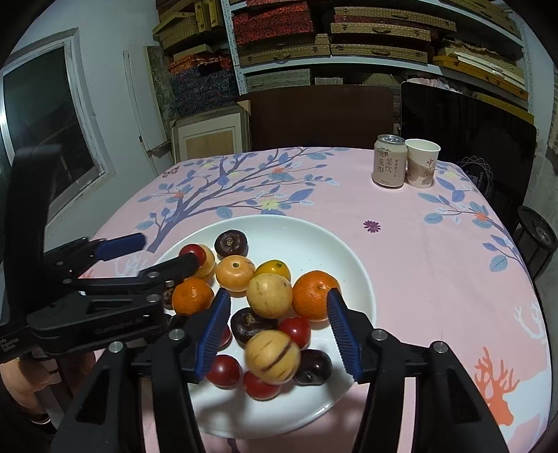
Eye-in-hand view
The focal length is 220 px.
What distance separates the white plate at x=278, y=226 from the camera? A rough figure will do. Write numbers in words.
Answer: twenty-eight centimetres
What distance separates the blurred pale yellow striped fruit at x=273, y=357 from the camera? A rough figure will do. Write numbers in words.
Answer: twelve centimetres
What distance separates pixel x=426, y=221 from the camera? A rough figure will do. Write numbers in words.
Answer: twenty-eight centimetres
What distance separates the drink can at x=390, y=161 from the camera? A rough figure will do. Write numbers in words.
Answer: thirty-four centimetres
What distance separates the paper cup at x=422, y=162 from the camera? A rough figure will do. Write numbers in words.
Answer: thirty-two centimetres
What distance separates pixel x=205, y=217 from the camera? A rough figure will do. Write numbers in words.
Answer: thirty-seven centimetres
